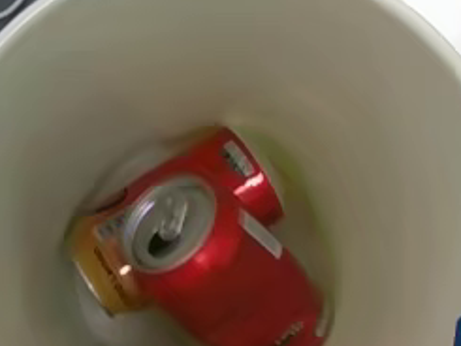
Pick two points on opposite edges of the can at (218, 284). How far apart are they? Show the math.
Physical span ≈ 6.4 cm
Opposite edges: (181, 322), (270, 233)
Span in the image = √((270 - 181)² + (322 - 233)²) = 126 px
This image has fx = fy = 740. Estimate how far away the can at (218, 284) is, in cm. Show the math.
Depth = focal length · physical span / span in the image = 740 · 6.4 / 126 = 37.6 cm
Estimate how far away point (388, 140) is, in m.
0.33
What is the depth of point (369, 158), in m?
0.36
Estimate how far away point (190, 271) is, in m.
0.35
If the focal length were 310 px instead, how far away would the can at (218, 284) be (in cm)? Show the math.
Depth = focal length · physical span / span in the image = 310 · 6.4 / 126 = 15.7 cm
